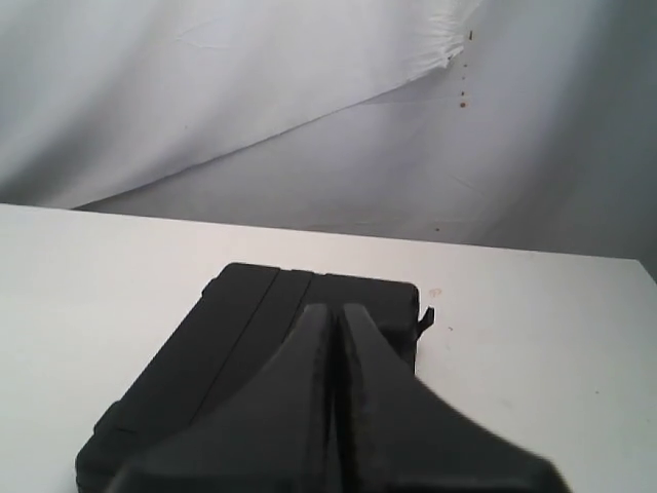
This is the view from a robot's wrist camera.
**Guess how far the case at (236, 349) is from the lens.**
43.9 centimetres

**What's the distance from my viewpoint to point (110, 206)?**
110.7 centimetres

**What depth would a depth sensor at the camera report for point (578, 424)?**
43.9 centimetres

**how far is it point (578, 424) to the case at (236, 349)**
30.1 centimetres

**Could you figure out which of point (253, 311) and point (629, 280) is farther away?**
Point (629, 280)

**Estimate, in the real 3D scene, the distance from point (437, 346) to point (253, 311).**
19.5 centimetres

